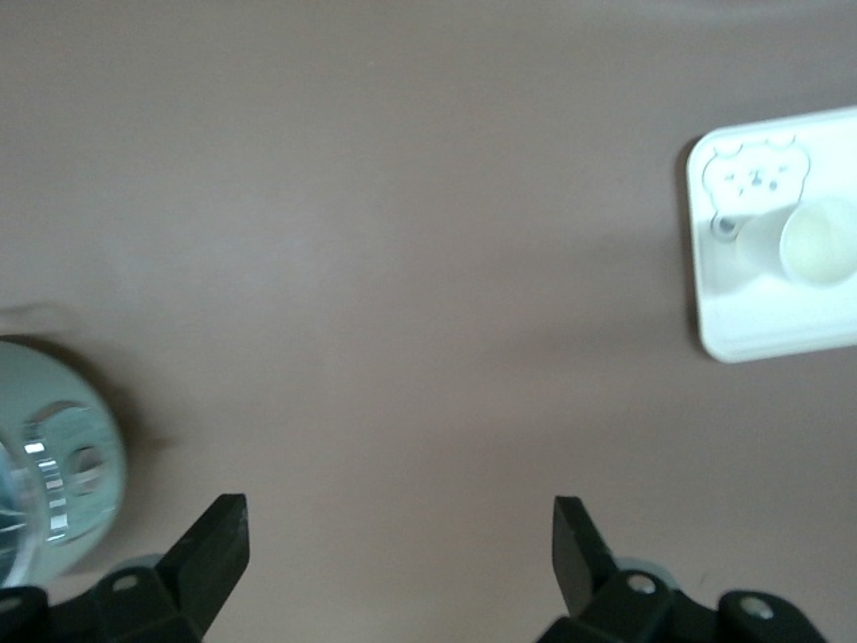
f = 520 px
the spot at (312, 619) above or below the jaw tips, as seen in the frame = below
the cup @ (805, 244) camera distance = 17 in
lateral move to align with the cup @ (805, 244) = 13 in right
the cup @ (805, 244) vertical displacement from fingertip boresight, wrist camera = 4 in up
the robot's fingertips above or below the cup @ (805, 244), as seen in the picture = below
